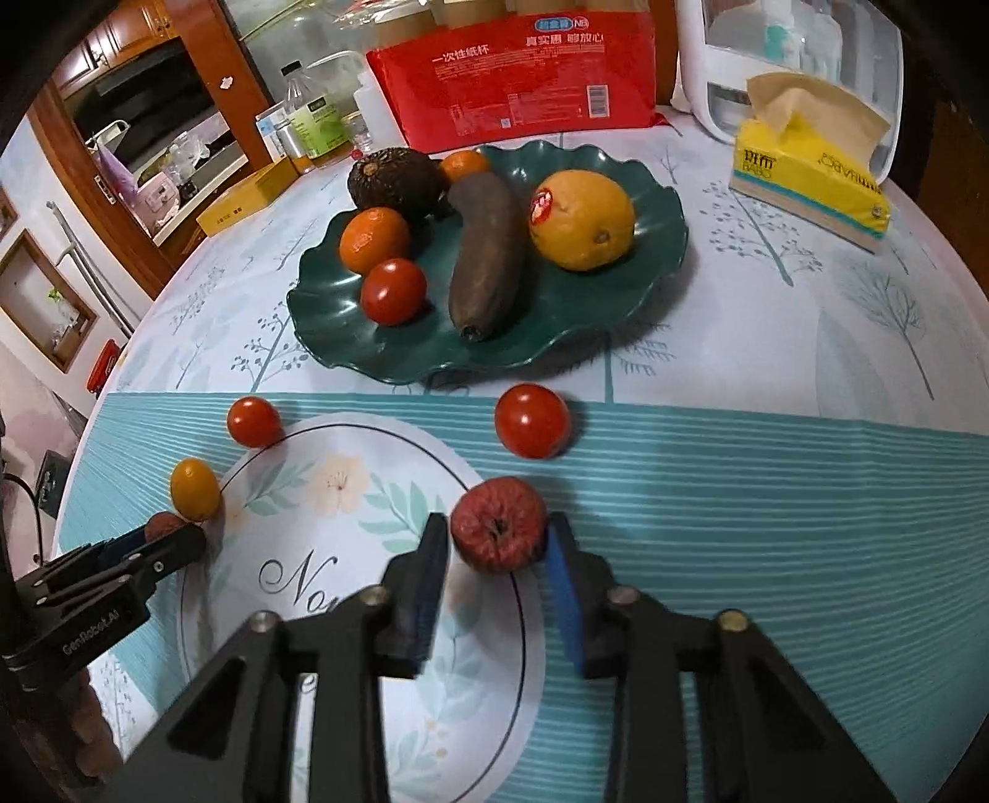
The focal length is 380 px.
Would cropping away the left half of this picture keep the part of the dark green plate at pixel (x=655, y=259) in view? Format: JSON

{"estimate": "yes"}

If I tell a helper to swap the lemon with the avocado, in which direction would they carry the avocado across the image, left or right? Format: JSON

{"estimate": "right"}

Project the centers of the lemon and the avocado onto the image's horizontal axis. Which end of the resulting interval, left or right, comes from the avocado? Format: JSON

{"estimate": "left"}

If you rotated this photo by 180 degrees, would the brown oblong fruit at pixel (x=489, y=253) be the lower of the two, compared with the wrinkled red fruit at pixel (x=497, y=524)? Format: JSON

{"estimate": "yes"}

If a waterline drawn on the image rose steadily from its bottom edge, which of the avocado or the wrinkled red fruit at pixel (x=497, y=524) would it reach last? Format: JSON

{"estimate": "the avocado"}

